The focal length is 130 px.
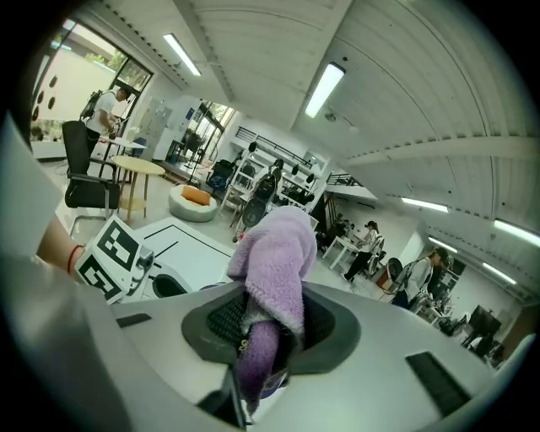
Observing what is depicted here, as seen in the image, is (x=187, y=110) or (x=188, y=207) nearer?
(x=188, y=207)

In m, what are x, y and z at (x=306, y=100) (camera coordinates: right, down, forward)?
(0.650, -2.193, 1.853)

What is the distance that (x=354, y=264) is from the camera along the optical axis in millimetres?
2767

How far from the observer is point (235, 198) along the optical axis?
2.878m

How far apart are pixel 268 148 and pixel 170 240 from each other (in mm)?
3297

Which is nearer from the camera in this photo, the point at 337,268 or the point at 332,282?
the point at 332,282

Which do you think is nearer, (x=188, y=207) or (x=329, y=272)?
(x=188, y=207)

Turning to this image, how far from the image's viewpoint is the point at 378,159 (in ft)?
7.133

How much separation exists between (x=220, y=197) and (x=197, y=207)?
1.640 m

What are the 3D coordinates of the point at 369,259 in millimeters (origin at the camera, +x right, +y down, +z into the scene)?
(2476, 1070, 2670)

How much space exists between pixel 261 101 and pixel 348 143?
2.419 m

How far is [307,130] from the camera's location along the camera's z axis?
120.12 inches

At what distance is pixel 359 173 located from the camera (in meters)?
3.467

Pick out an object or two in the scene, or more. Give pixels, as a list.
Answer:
- cloth [274, 249]

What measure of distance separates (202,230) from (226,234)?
425 mm

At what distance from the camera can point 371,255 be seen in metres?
2.582

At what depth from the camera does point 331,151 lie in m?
3.346

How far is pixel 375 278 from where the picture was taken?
3713 millimetres
